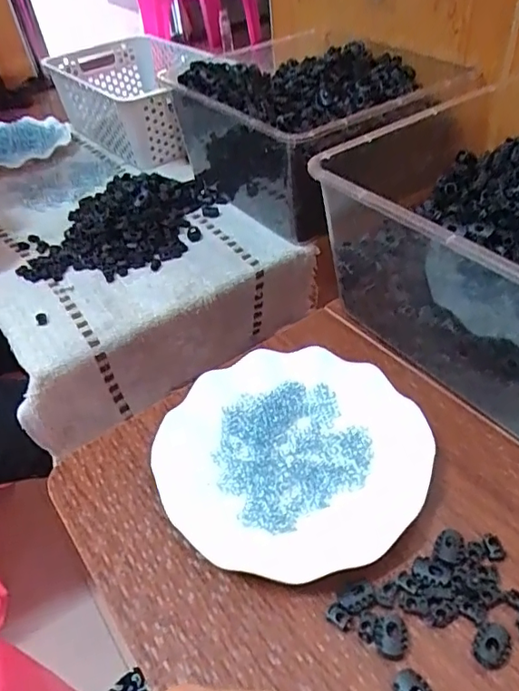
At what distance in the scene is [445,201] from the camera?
0.488 metres

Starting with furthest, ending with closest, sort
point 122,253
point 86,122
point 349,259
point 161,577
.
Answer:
point 86,122 > point 122,253 > point 349,259 > point 161,577

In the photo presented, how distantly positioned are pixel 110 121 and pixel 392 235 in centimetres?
49.1

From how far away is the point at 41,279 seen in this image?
0.614m

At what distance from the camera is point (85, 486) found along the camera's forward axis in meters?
0.392

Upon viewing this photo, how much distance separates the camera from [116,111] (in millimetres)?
748

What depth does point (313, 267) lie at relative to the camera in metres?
0.646

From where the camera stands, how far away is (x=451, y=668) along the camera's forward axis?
0.961 feet

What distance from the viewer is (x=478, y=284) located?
0.463 meters

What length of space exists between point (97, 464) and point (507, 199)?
0.410m

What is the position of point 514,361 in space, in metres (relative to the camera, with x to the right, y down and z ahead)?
(0.165, 0.010, 0.348)

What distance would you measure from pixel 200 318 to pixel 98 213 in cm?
19.3

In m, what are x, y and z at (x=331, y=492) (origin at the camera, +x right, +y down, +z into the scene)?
(0.049, 0.101, 0.367)

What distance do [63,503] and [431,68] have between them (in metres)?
0.691

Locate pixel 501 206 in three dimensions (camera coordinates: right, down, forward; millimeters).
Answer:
(213, -123, 473)

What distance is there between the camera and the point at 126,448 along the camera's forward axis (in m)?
0.411

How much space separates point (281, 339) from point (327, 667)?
0.270 m

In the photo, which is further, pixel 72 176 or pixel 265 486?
pixel 72 176

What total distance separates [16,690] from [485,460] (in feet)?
1.174

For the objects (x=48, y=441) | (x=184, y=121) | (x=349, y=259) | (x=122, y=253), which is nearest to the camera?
(x=349, y=259)

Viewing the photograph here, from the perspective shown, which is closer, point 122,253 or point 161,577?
point 161,577

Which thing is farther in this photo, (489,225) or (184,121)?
(184,121)

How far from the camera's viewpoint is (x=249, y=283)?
0.609m
